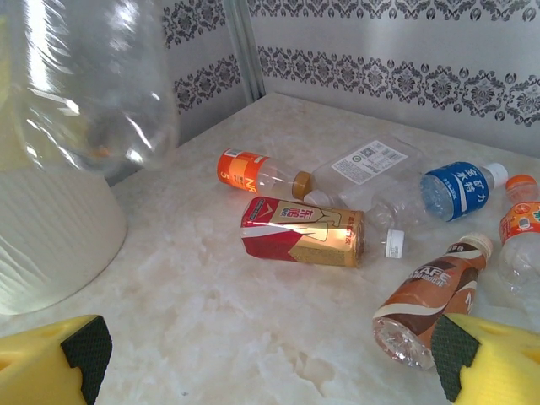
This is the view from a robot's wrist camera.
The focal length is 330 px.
Query: Claim one: the orange bottle located at x=519, y=224 sits left of the white label located at x=371, y=164. Claim two: the orange bottle located at x=519, y=224 sits right of the white label located at x=371, y=164. Which claim is true, the first claim or the second claim?
A. the second claim
B. the first claim
Result: A.
Query: Is the gripper's right side, from the camera's view, the side facing the orange bottle located at x=519, y=224?
A. yes
B. no
Result: A.
Query: Which way should the gripper drift, right or left, to steer clear of the white label located at x=371, y=164?
A. left
B. right
Result: A.
